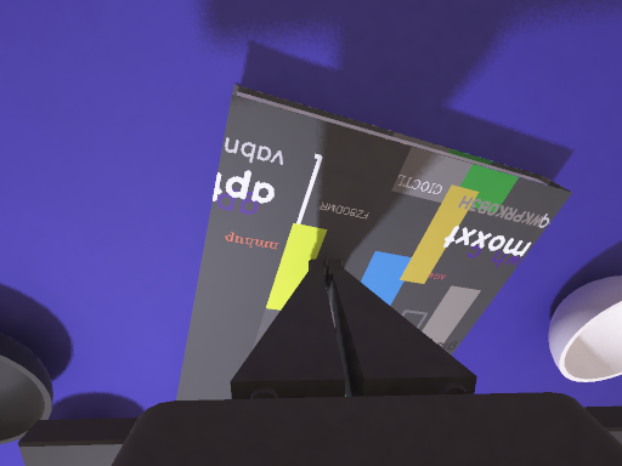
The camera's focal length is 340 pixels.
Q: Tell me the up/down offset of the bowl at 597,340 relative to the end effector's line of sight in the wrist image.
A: 0.078 m down
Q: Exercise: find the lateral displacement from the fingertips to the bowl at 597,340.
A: 0.192 m right
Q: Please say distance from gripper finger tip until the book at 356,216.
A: 0.029 m
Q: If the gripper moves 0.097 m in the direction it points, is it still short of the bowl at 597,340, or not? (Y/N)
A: N
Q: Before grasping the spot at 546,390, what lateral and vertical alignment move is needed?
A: 0.191 m right, 0.146 m down
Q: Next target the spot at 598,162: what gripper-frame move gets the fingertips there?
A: 0.137 m right, 0.045 m up, 0.029 m forward
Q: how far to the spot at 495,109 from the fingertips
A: 0.102 m
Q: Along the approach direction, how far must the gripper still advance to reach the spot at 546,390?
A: 0.089 m
